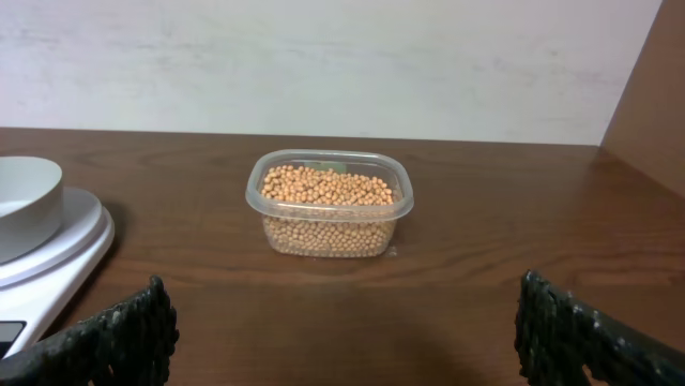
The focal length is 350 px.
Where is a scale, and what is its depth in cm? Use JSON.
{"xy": [44, 277], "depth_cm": 27.8}
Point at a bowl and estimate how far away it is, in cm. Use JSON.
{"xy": [32, 204], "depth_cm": 26.3}
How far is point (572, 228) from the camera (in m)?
0.428
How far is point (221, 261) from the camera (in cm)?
34.3
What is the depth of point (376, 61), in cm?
56.3
